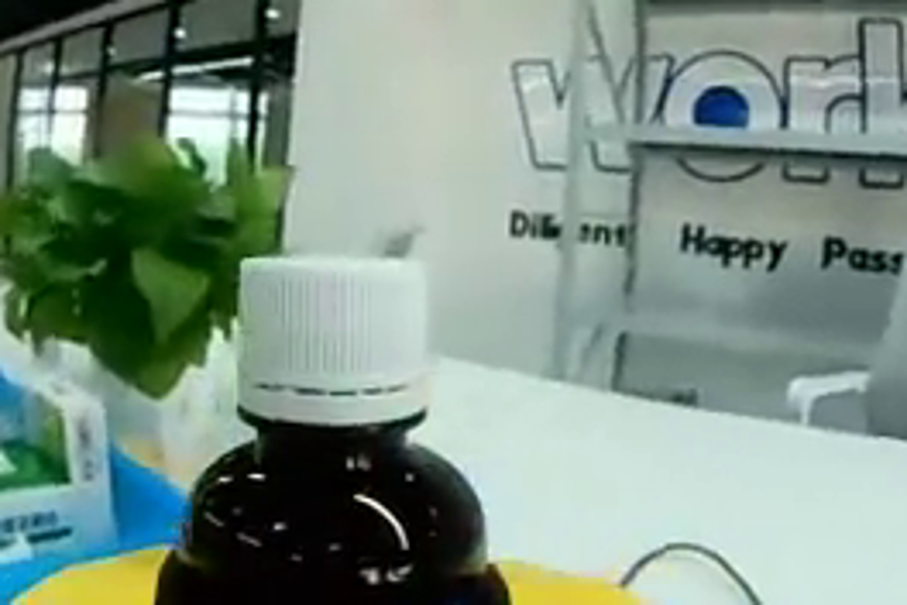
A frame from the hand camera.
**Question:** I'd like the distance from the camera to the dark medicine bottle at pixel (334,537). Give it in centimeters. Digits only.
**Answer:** 8.8

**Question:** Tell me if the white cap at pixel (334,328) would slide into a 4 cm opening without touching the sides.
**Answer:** yes

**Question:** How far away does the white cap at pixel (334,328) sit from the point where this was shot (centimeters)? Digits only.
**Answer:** 9.3

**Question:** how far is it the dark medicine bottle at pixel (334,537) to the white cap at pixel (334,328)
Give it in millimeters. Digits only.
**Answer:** 28

